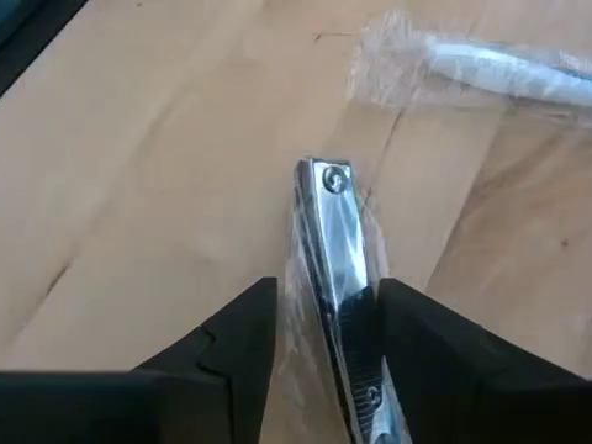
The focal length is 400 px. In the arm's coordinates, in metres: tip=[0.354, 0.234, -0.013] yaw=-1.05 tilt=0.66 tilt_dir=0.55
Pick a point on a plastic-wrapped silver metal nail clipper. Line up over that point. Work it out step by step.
Plastic-wrapped silver metal nail clipper: at (338, 267)
Spot straight below the gripper: (337, 292)
Gap right in the picture ~ -0.001 m
Gap up in the picture ~ 0.004 m
Picture right, in the arm's axes = (cos(yaw), sin(yaw)) = (cos(-1.05), sin(-1.05)) = (0.498, -0.867)
Picture up, in the arm's axes = (-sin(yaw), cos(yaw)) = (0.867, 0.498)
Move = gap right * picture right + gap up * picture up = -0.001 * (0.498, -0.867) + 0.004 * (0.867, 0.498) = (0.003, 0.003) m
Goal = tip + move = (0.354, 0.234) + (0.003, 0.003) = (0.357, 0.237) m
Length of the move = sqrt(0.003**2 + 0.003**2) = 0.004 m
Already lined up (within 0.02 m)? 0.004 < 0.02, so yes
